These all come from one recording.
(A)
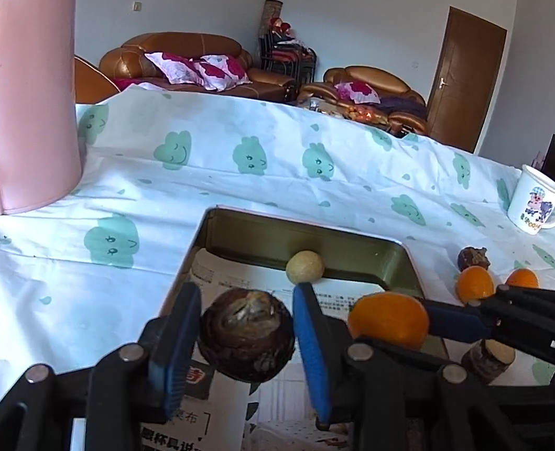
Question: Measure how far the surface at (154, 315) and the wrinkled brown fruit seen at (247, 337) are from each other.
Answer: 99 millimeters

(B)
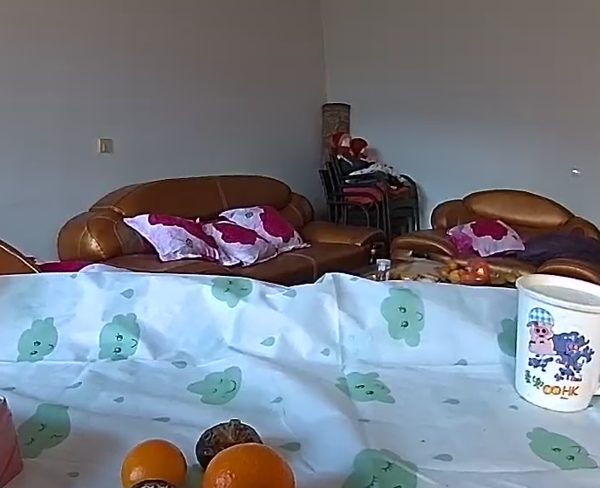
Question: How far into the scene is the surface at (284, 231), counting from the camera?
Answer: 3467 millimeters

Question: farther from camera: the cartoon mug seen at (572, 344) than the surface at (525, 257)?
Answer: no

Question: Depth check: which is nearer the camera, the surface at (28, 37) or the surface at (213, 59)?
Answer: the surface at (28, 37)

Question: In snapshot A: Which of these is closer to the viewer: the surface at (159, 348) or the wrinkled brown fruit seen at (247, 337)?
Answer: the surface at (159, 348)

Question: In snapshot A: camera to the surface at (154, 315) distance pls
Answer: 181 millimeters

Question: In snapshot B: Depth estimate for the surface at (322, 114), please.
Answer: 4998 millimeters

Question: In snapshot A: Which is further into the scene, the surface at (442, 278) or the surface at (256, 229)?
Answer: the surface at (442, 278)

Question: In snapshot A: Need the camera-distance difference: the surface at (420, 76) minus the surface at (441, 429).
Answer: 3636 millimeters

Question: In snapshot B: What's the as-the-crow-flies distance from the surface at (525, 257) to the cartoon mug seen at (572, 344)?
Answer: 3275 millimeters

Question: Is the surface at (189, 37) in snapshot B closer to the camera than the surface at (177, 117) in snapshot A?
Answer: no

